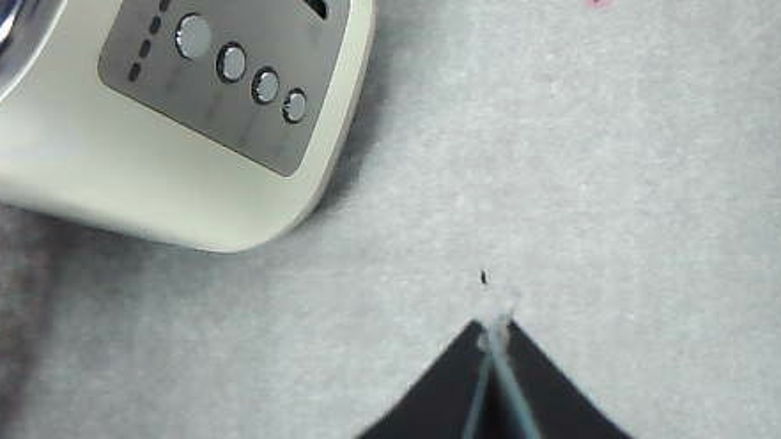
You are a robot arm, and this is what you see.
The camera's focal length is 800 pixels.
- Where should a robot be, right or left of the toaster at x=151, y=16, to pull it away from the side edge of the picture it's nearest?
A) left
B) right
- B)
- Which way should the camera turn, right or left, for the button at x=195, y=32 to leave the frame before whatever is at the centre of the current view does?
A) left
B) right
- B)
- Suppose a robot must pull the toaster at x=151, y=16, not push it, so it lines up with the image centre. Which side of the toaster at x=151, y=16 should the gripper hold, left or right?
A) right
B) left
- A)
